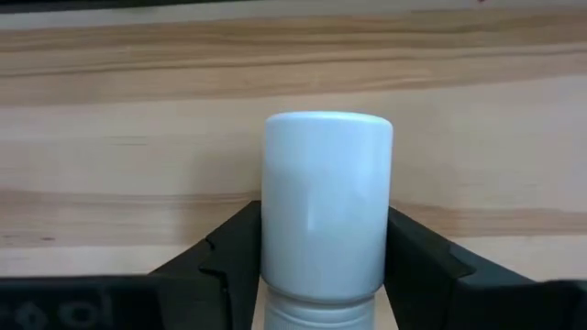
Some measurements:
distance camera to the loose pill bottle seen at (327, 206) = 0.079 m.
pixel (434, 259) compared to pixel (182, 215), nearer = Pixel (434, 259).
pixel (31, 159) distance from viewpoint = 0.118 m.
camera-to-pixel (109, 289) distance = 0.034 m.
camera range to pixel (271, 125) = 0.087 m.
spatial distance pixel (182, 215) to the loose pill bottle seen at (327, 206) = 0.067 m.
pixel (508, 206) range from camera = 0.116 m.
pixel (166, 208) distance from viewpoint = 0.118 m.
